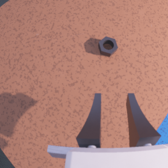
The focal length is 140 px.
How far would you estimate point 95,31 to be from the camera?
0.215m

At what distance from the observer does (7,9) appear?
0.231 metres

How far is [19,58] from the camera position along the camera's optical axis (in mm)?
211

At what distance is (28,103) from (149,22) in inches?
9.79

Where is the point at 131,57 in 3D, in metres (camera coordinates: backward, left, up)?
(-0.207, -0.074, 0.042)

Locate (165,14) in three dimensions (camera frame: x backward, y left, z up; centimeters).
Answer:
(-22.1, -16.1, 14.3)

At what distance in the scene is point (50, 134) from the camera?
0.626 ft

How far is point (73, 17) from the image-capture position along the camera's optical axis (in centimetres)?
22.1

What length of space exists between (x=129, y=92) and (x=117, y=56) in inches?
2.29

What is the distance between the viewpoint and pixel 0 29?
8.77 inches

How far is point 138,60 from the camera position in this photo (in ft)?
0.674

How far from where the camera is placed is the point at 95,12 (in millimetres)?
222

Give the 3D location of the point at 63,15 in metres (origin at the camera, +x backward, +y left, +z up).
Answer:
(-0.222, 0.039, 0.120)

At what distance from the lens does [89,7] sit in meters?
0.224
